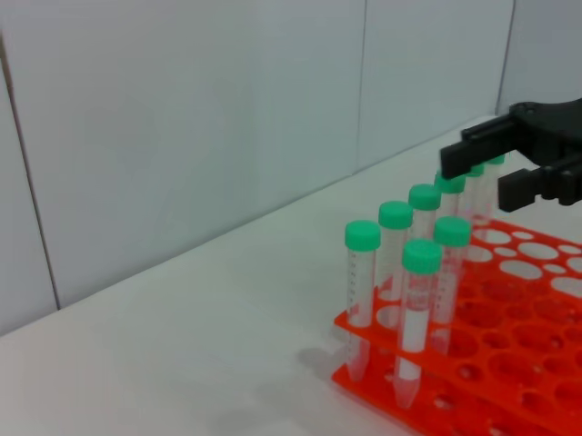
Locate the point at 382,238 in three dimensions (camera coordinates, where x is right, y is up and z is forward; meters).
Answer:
(0.062, -0.011, 0.352)

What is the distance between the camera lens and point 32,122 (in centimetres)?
38.3

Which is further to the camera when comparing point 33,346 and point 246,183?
point 246,183

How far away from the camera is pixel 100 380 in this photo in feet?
1.23

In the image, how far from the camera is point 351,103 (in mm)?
632

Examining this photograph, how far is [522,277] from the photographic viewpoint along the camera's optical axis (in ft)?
1.34

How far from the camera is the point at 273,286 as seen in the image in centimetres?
47.4

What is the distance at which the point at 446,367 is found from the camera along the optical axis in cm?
31.7

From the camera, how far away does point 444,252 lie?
0.34m

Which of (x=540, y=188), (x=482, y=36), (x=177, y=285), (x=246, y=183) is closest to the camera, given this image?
(x=540, y=188)

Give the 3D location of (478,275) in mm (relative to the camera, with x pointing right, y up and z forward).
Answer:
(142, -41, 409)

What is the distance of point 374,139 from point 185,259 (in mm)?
303

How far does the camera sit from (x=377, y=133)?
2.267ft

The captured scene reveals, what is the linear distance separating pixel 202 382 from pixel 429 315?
157mm

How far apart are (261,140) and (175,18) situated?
0.15 meters

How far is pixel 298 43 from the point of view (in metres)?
0.54

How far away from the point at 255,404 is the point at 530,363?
168 mm

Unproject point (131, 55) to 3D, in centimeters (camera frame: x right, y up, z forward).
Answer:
(-11.5, 12.4, 41.9)

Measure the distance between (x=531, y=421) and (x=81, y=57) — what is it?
1.189ft

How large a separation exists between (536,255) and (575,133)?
16.5 centimetres

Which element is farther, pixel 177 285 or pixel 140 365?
pixel 177 285

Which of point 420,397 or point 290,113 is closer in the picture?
point 420,397

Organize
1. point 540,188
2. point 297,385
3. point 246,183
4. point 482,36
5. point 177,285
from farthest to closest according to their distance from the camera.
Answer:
point 482,36 > point 246,183 > point 177,285 > point 297,385 > point 540,188
